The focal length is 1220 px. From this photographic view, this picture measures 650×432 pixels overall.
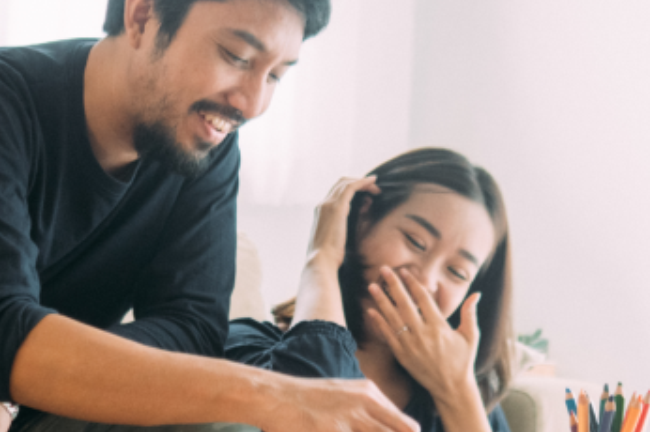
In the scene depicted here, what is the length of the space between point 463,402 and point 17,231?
57 centimetres

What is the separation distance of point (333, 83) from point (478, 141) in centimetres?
41

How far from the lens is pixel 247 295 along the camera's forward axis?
7.14ft

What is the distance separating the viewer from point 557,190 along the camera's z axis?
9.80 feet

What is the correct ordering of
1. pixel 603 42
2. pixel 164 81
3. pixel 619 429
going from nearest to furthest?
pixel 619 429 → pixel 164 81 → pixel 603 42

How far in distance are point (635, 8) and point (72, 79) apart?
1677 millimetres

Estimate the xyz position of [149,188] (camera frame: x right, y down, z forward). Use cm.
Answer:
(-22, -3, 156)

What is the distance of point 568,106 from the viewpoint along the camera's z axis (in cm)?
299

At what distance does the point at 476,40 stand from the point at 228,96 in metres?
1.96

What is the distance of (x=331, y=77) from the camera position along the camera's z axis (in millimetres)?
3256

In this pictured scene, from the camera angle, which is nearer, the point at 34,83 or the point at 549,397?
the point at 34,83

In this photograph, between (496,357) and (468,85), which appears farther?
(468,85)

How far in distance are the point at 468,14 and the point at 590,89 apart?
1.75 ft

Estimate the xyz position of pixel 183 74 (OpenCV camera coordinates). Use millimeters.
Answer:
(-163, -163, 1437)

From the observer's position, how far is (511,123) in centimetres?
316

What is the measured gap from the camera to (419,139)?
3.43 meters

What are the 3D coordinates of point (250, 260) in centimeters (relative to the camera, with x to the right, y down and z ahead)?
(-14, 8, 225)

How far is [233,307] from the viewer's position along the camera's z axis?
213 centimetres

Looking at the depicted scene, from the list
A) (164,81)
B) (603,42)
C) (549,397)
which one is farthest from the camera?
(603,42)

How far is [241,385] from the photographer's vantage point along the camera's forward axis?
3.56 ft

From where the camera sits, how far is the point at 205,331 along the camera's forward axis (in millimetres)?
1523

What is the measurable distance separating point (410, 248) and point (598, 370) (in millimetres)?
1317

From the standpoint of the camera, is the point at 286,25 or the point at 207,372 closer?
the point at 207,372
